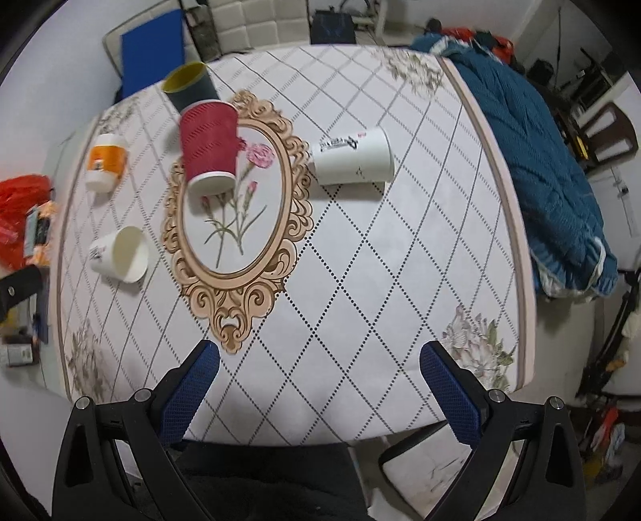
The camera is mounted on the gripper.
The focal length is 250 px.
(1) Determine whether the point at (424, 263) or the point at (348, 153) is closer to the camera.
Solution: point at (348, 153)
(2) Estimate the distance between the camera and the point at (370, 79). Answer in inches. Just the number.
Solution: 13.3
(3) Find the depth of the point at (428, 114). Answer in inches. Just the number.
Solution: 12.9
